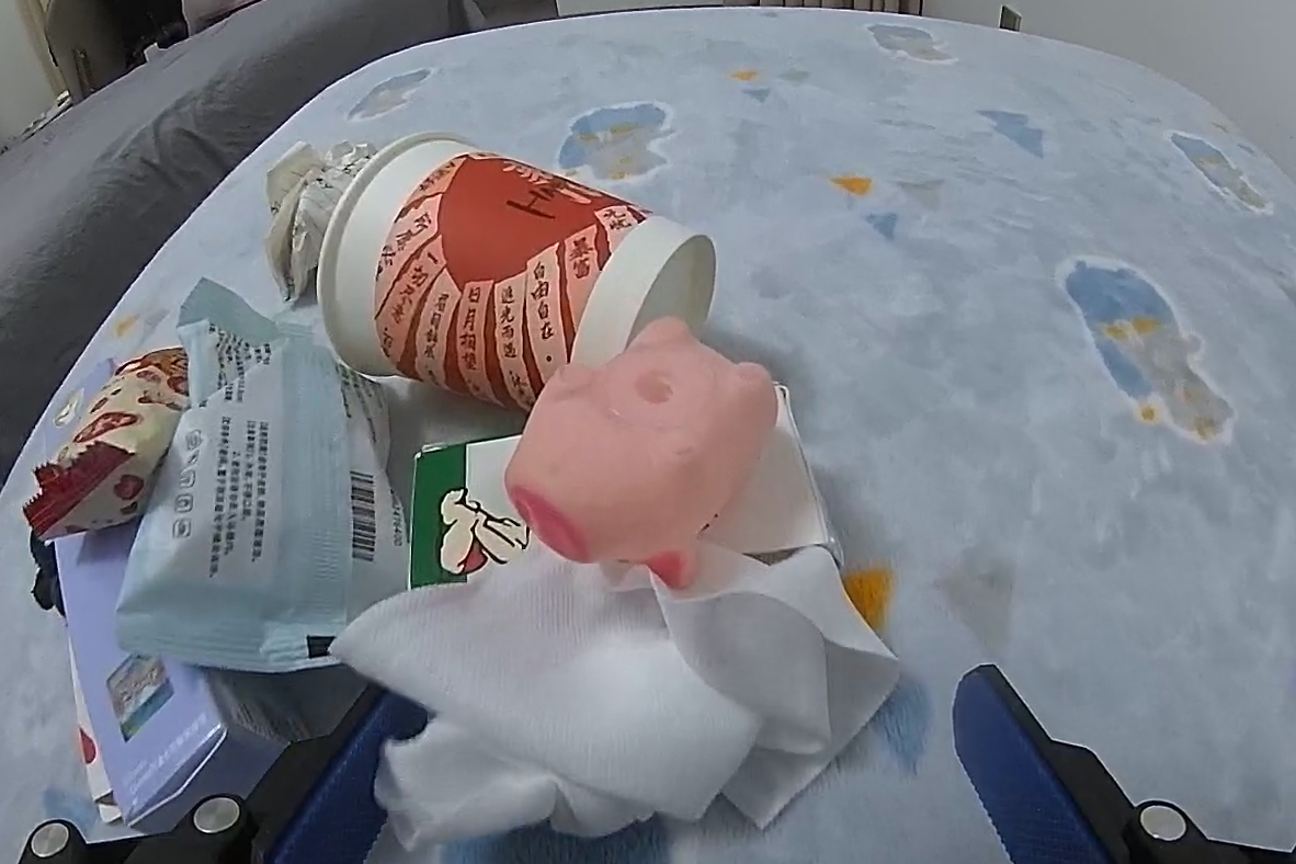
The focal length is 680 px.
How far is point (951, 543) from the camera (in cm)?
14.8
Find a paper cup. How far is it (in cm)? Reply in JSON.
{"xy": [466, 269], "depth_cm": 13.3}
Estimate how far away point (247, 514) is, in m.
0.11
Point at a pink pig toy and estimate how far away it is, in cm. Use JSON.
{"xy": [631, 452], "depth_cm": 9.8}
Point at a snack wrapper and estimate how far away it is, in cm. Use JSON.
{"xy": [120, 427], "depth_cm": 10.0}
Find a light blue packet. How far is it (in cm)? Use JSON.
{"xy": [272, 535], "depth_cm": 11.1}
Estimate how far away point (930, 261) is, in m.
0.21
